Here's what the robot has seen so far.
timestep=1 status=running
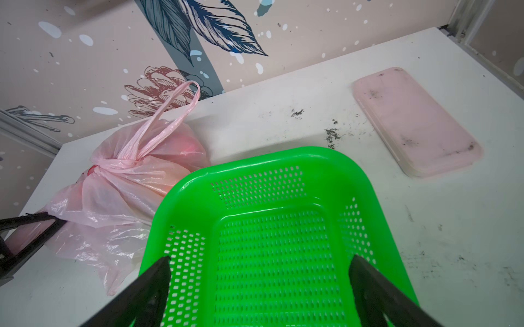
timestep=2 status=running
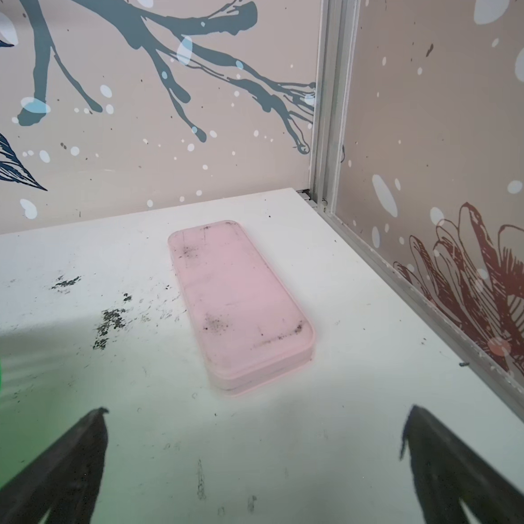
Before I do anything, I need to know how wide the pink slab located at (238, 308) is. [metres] 0.088 m
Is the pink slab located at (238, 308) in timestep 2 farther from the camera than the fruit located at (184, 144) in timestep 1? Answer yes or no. No
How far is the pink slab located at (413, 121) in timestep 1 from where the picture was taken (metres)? 0.280 m
